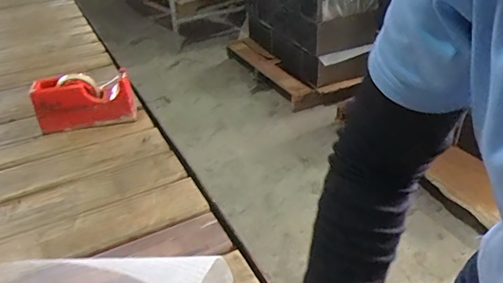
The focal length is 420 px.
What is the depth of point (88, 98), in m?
0.85
